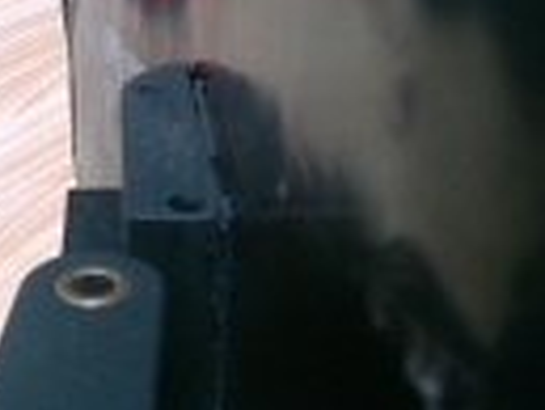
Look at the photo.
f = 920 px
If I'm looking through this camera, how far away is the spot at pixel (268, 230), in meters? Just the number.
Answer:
0.08
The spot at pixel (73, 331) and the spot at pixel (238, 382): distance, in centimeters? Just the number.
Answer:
2
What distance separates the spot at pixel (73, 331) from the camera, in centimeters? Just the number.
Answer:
7
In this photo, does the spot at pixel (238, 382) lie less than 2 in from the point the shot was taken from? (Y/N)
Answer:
N
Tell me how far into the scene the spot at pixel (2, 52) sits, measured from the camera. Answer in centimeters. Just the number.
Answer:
51
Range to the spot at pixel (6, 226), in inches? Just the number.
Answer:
17
